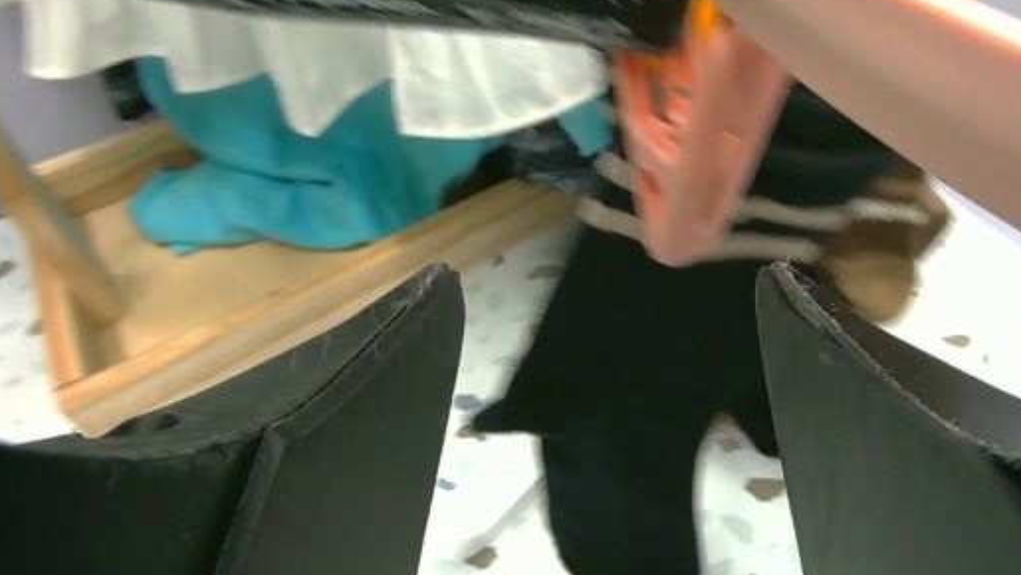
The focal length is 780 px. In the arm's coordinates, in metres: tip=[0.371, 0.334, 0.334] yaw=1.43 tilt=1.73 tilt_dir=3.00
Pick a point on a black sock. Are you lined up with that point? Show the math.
Black sock: at (647, 435)
Spot straight below the gripper: below the picture
Error right in the picture ≈ 0.012 m
Error up in the picture ≈ 0.054 m
Picture right, in the arm's axes = (cos(yaw), sin(yaw)) = (cos(1.43), sin(1.43)) = (0.140, 0.990)
Picture up, in the arm's axes = (-sin(yaw), cos(yaw)) = (-0.990, 0.140)
Move = error right × picture right + error up × picture up = 0.012 × (0.140, 0.990) + 0.054 × (-0.990, 0.140) = (-0.052, 0.019) m
New position = tip + move = (0.371, 0.334) + (-0.052, 0.019) = (0.319, 0.353) m
Distance to move = √((-0.052)² + 0.019²) = 0.055 m
Lined up (within 0.02 m)? 0.055 ≥ 0.02, so no
